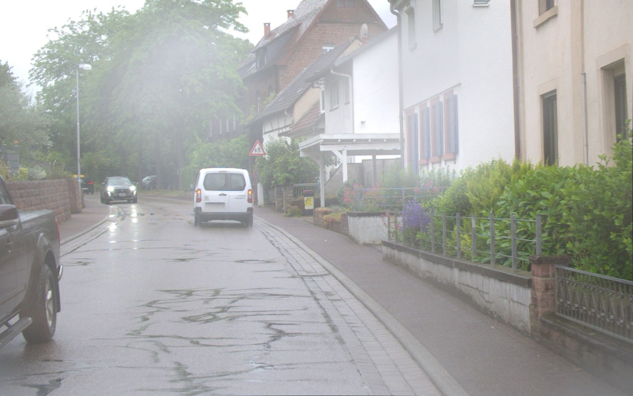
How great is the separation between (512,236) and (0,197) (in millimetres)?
5600

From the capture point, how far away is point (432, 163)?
103ft

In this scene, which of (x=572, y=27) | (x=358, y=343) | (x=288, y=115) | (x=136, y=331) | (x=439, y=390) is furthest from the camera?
(x=288, y=115)

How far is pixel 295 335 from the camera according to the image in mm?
11233

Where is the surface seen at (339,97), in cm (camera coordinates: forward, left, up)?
(5091, -113, 432)

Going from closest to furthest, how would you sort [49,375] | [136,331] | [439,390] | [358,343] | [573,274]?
[439,390], [49,375], [573,274], [358,343], [136,331]

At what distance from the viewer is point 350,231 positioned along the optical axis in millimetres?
28681

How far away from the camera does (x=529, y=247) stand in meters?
11.7

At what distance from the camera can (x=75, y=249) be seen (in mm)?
24919

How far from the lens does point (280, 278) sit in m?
17.7

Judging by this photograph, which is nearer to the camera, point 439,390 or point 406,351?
point 439,390

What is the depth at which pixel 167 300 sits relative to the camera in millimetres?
14266

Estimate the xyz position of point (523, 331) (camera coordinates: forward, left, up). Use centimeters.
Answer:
(1047, -194, -127)

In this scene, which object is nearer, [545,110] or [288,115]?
[545,110]

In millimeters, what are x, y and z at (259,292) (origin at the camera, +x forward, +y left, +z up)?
(15317, 744, -1328)

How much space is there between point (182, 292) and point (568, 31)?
7.24 m

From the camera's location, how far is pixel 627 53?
14.2 meters

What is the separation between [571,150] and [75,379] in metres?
10.7

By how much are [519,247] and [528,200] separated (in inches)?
26.7

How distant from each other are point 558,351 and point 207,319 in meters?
4.34

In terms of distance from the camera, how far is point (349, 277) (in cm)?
1734

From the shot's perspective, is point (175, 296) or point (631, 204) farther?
point (175, 296)

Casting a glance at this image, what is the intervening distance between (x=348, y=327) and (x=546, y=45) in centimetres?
891
